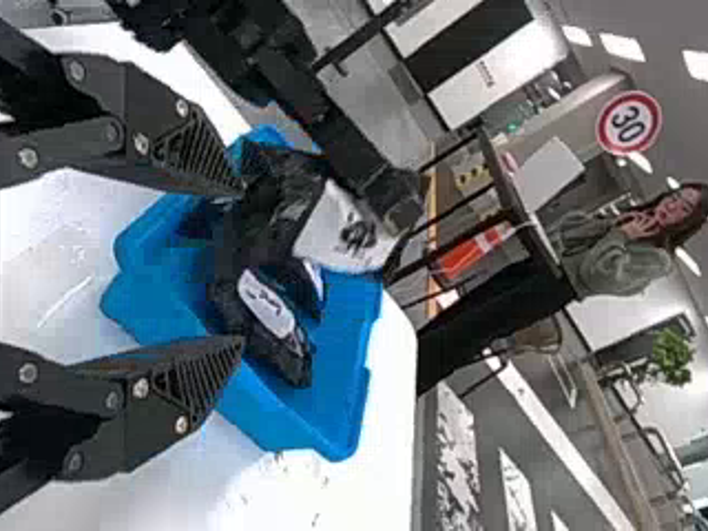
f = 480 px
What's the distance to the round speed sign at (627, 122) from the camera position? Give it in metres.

3.112m.

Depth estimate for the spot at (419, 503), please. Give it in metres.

1.953m.

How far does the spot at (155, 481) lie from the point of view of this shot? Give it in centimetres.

32.7cm.

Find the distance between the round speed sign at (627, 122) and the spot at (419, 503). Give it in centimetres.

278.2cm.

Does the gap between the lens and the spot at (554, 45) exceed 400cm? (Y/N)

Y.

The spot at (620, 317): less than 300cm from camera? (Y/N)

N.

